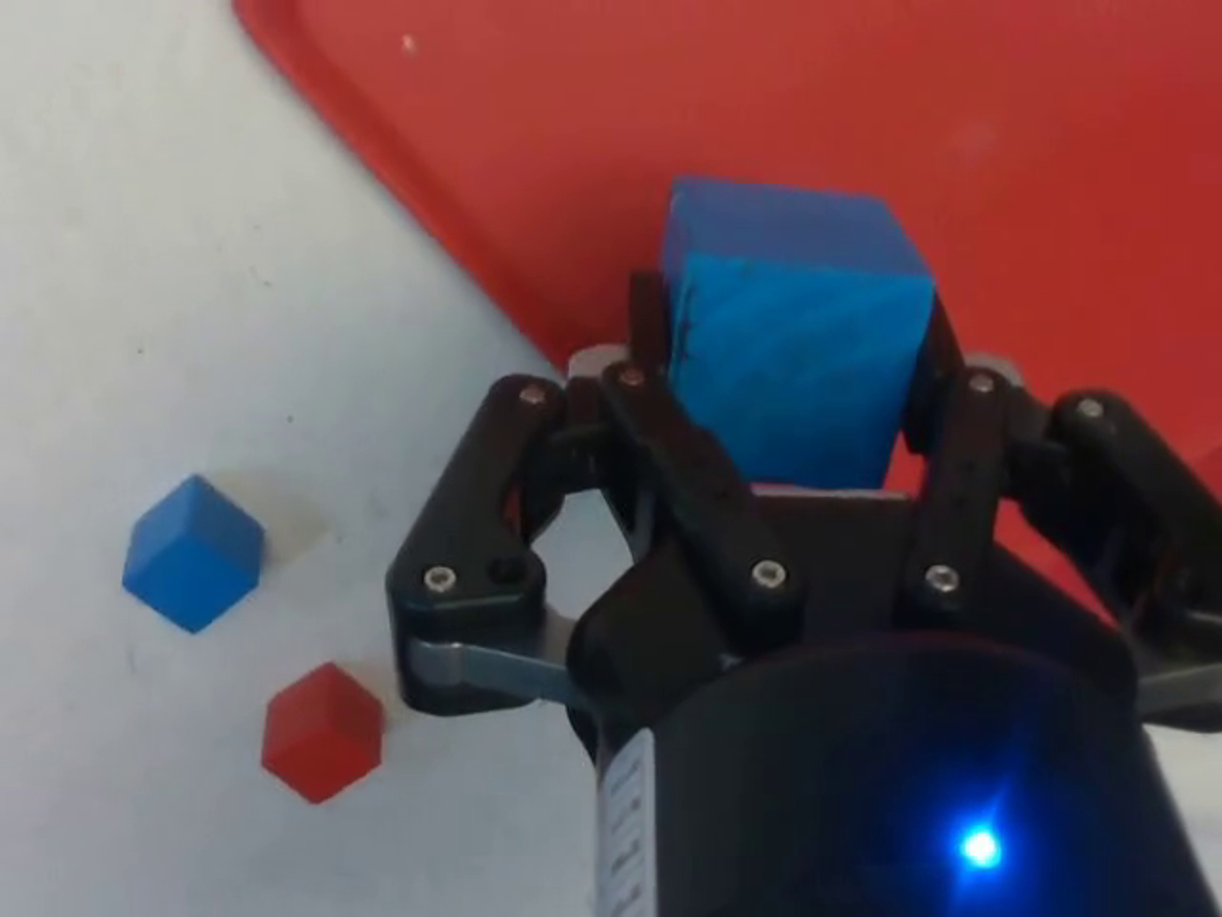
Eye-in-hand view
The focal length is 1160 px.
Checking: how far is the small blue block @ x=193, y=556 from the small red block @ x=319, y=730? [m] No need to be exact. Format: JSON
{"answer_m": 0.07}
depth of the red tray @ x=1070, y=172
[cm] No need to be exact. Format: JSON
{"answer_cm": 34}
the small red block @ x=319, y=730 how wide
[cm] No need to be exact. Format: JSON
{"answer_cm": 4}
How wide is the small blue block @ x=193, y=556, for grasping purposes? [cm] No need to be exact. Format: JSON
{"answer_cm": 4}
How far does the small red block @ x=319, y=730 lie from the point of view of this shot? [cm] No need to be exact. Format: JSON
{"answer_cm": 37}
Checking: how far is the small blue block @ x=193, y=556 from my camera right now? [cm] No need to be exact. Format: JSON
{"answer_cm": 33}
